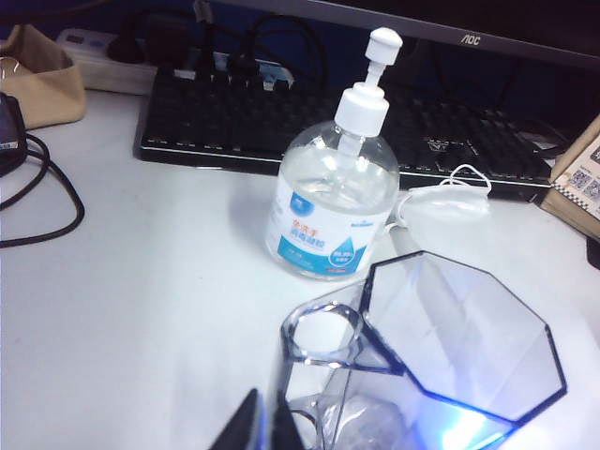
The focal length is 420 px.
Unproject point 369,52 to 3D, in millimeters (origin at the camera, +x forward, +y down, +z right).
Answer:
(253, -103, 37)

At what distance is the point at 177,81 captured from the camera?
438 mm

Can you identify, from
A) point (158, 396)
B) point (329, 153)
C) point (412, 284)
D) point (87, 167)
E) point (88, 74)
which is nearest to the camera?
point (412, 284)

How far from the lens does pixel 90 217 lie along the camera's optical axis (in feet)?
1.014

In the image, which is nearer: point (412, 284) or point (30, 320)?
point (412, 284)

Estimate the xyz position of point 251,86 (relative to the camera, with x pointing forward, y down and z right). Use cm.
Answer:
(46.5, -15.2, -6.1)

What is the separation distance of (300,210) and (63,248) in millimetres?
157

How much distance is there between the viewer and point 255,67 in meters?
0.499

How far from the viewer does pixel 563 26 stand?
19.12 inches

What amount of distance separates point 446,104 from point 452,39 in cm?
9.9

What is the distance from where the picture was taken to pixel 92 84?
1.479 feet

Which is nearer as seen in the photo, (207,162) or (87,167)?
(87,167)

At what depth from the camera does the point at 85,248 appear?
28.5 centimetres

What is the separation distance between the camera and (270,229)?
1.038 feet

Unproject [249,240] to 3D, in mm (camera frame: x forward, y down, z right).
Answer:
(330, 11, -45)

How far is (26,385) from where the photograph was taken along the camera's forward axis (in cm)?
20.7

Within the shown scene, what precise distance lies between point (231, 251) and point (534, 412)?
223 mm

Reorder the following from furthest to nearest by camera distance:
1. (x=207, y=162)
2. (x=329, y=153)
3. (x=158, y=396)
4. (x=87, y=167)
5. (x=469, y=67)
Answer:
(x=469, y=67), (x=207, y=162), (x=87, y=167), (x=329, y=153), (x=158, y=396)

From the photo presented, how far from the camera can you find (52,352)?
223mm

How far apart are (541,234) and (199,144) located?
35.9cm

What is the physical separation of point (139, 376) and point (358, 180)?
0.564 ft

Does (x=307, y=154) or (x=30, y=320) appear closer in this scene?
(x=30, y=320)

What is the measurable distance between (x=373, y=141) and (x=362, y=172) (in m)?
0.022
